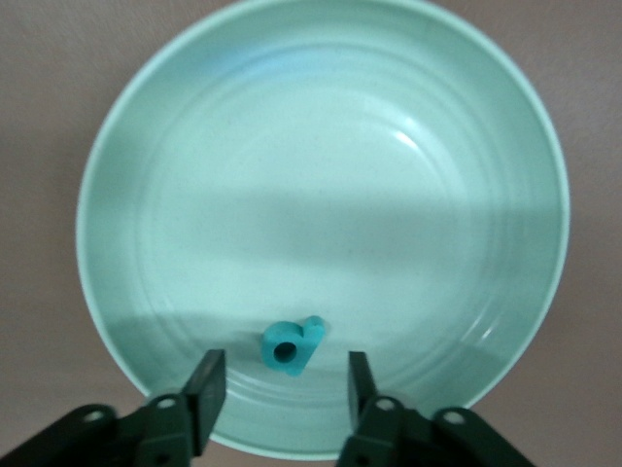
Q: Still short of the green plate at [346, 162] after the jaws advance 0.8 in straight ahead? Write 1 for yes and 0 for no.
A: 0
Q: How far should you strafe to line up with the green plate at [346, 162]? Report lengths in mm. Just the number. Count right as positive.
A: 25
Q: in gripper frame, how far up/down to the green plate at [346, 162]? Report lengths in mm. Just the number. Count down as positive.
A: -90
